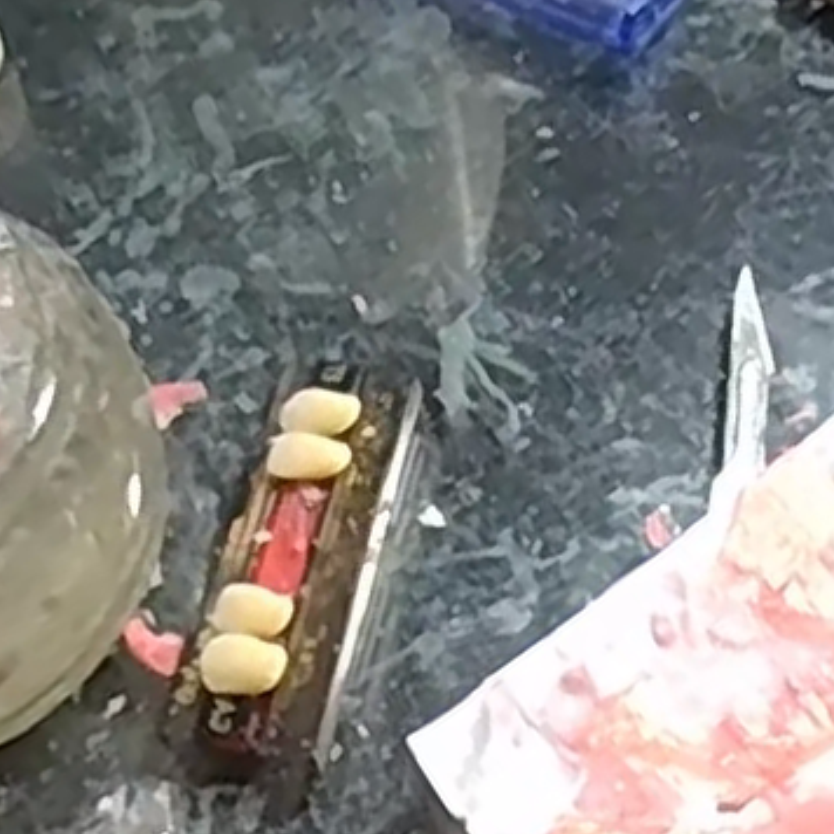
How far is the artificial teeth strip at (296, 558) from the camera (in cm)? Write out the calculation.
Edges: (370, 368), (233, 783)
True span ≈ 6.2 cm
Span in the image = sqrt((370 - 233)^2 + (783 - 368)^2) = 437 px
Focal length ≈ 1520 px
Distance = focal length * true span / span in the image = 1520 * 6.2 / 437 = 21.6 cm
